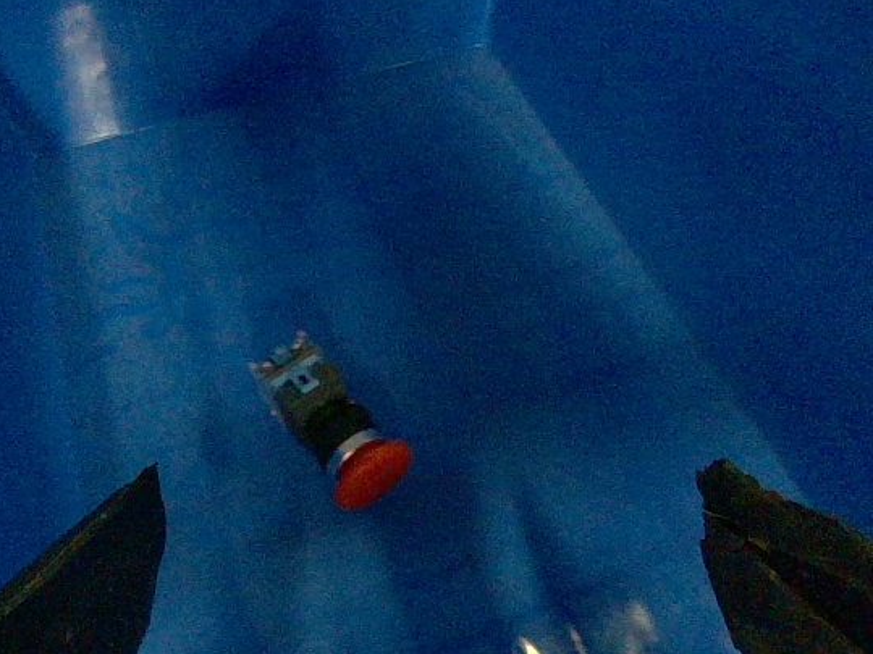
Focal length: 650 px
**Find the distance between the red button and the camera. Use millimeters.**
roughly 257 mm

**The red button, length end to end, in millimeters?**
roughly 35 mm

